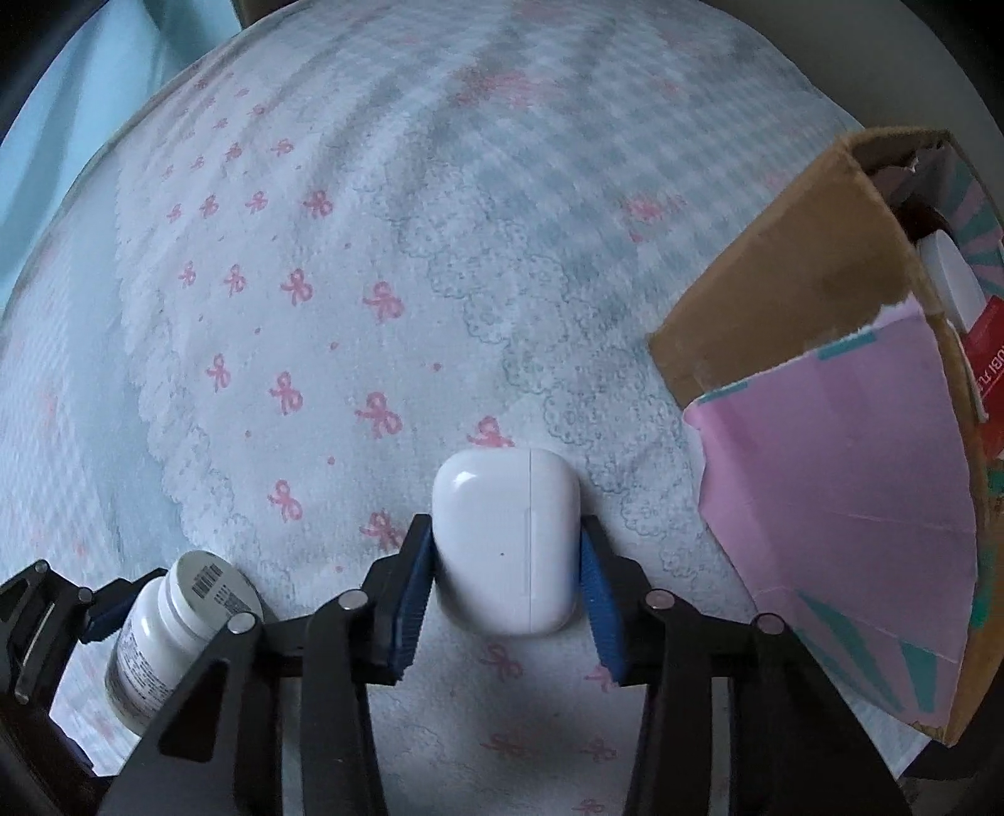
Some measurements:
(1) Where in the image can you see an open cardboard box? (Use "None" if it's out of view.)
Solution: (x=785, y=270)
